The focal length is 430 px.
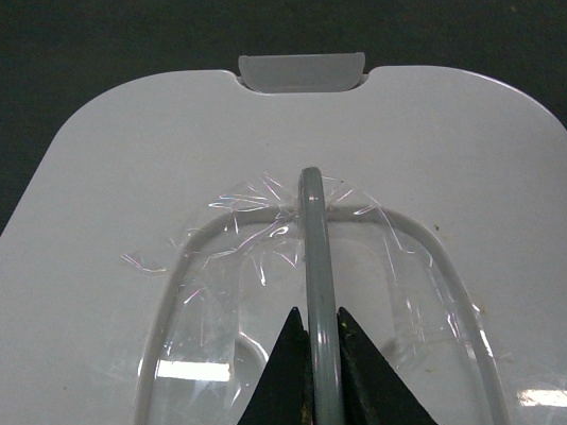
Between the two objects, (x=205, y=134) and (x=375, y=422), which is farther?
(x=205, y=134)

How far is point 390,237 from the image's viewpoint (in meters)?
0.147

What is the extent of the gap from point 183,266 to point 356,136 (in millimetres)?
90

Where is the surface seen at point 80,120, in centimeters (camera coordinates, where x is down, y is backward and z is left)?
(-4.3, -19.9, 9.4)

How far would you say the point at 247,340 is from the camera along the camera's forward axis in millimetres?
125

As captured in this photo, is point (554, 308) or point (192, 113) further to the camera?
point (192, 113)

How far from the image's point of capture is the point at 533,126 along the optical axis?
0.186 meters

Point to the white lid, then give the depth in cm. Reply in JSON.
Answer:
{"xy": [91, 262], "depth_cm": 14.4}

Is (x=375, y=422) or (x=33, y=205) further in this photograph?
(x=33, y=205)

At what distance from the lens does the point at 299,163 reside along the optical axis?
6.82 inches

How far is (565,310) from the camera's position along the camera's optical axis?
0.126m

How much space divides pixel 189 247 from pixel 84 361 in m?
0.048

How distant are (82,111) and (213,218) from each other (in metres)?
0.100

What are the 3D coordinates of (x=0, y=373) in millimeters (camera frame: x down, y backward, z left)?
(47, -122, 82)

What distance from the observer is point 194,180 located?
169 mm

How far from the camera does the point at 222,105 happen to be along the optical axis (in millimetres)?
200

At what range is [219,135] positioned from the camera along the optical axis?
18.7 cm

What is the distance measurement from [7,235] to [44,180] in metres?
0.029
